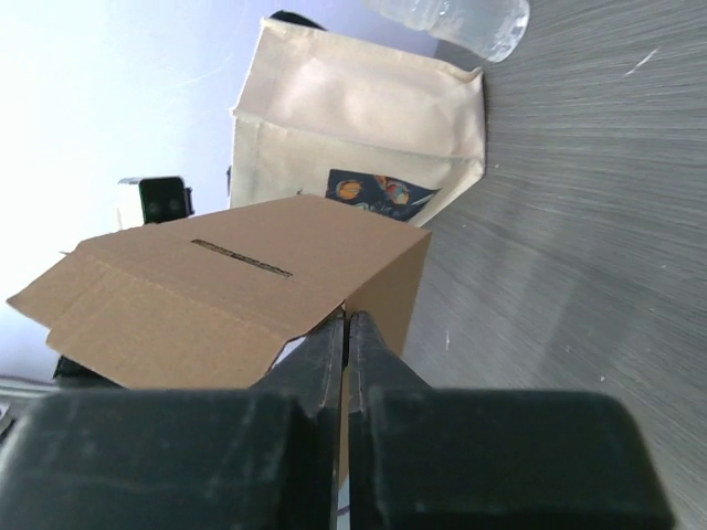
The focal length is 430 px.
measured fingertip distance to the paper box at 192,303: 0.053 m
